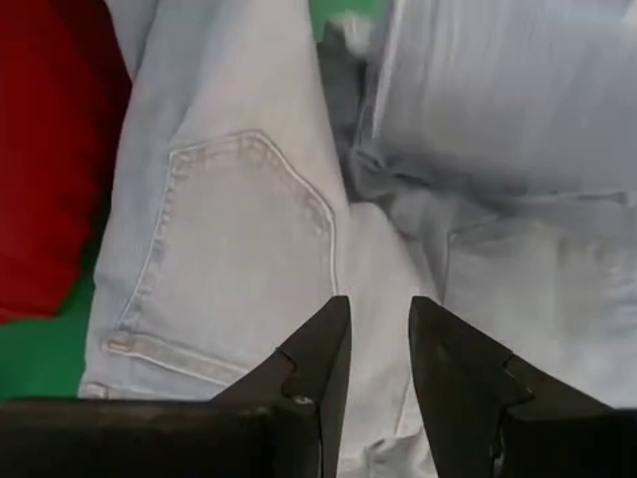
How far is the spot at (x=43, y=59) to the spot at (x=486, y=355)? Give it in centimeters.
24.7 centimeters

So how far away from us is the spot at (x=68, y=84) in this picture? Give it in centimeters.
24.1 centimeters

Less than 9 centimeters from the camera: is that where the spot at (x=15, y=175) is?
Nope

